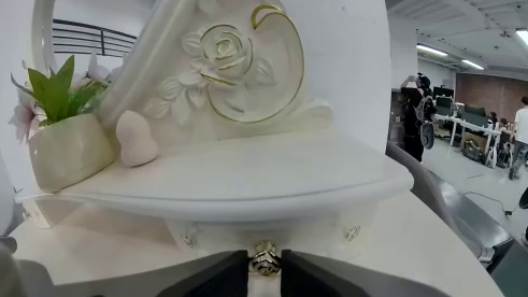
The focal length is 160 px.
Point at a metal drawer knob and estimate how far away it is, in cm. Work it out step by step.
Pixel: (262, 260)
Endpoints: (265, 240), (265, 276)
Size in pixels = 276 - 240 = 36 px
Actual size ≈ 2.1 cm
Depth = focal length * actual size / size in pixels = 160 * 2.1 / 36 = 9.3 cm
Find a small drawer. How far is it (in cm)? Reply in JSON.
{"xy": [276, 225], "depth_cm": 9.3}
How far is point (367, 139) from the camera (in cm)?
22.0
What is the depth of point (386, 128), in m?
0.216
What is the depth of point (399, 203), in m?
0.181
